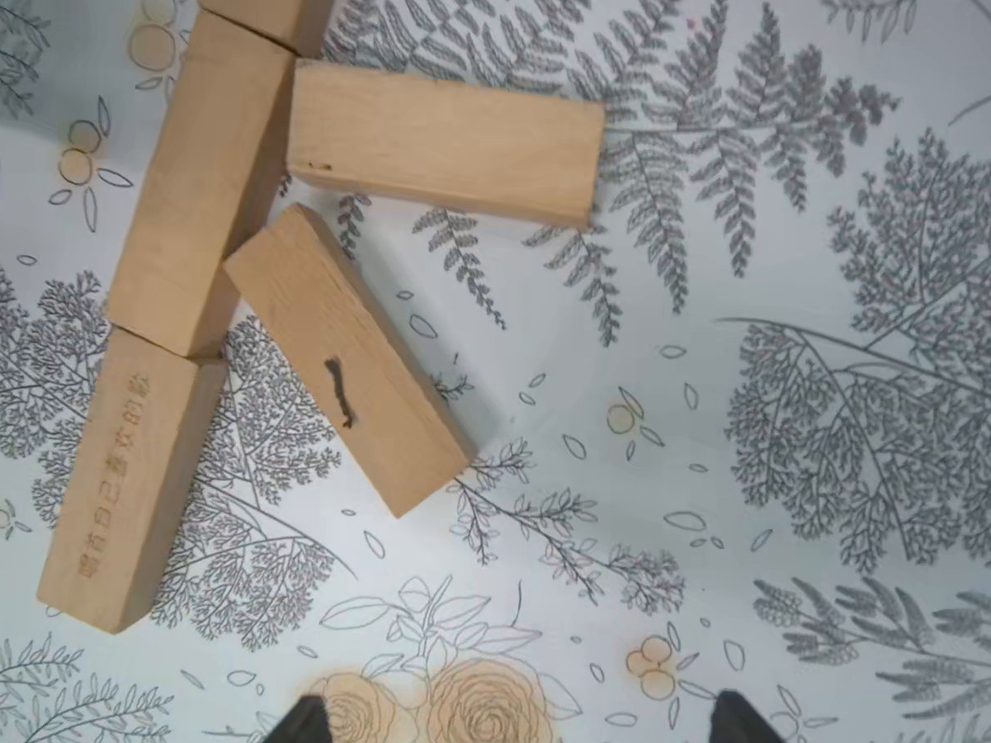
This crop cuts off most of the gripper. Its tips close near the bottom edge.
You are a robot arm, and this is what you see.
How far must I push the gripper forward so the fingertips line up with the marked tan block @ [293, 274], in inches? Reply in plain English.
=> The approach-axis offset between the TCP and the marked tan block @ [293, 274] is 3.0 in.
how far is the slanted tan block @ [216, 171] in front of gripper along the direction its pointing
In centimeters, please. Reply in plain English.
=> Moving straight along its axis, the tool tip reaches the level of the slanted tan block @ [216, 171] after 8.3 cm.
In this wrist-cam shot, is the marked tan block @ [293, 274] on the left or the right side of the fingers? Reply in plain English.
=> Horizontally, the marked tan block @ [293, 274] is offset from the gripper to the left.
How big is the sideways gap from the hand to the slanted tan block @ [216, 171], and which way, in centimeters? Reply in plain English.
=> The left/right gap between the gripper fingers and the slanted tan block @ [216, 171] measures 7.5 cm left.
